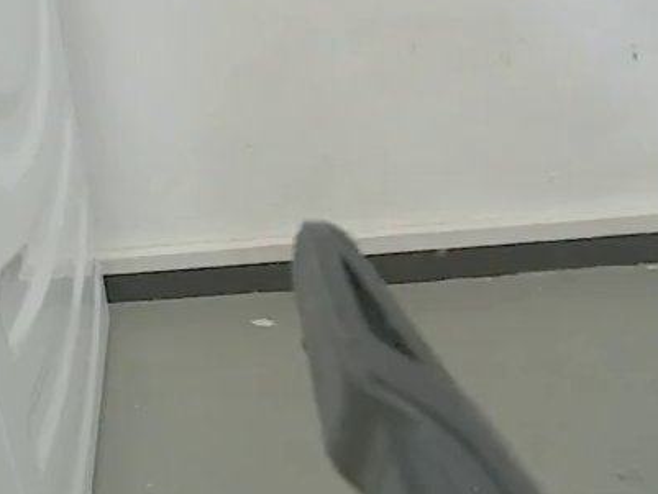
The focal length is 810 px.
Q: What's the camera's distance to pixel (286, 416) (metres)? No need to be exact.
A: Approximately 0.81 meters.
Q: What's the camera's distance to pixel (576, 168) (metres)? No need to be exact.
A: Approximately 0.94 meters.
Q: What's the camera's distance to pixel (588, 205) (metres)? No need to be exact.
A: Approximately 0.97 meters.
